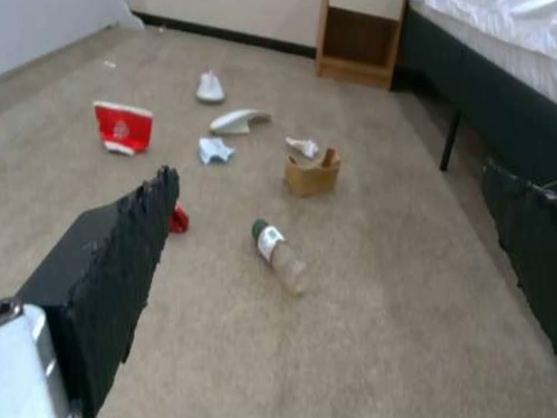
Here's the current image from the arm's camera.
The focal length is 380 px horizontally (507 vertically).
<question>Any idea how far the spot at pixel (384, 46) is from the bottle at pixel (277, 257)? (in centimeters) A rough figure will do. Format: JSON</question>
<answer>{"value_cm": 153}</answer>
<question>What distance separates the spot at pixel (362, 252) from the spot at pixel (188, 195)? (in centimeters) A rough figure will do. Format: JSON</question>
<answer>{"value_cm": 46}</answer>
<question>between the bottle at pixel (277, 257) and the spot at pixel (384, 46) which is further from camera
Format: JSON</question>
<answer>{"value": "spot at pixel (384, 46)"}</answer>
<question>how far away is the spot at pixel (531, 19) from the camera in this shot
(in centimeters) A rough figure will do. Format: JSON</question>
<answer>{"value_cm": 85}</answer>
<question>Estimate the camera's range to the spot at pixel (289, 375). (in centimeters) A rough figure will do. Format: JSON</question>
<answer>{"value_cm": 64}</answer>
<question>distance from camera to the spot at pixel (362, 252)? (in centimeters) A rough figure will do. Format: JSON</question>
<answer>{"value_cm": 92}</answer>
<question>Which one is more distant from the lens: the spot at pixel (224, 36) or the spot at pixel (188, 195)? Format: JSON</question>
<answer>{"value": "spot at pixel (224, 36)"}</answer>
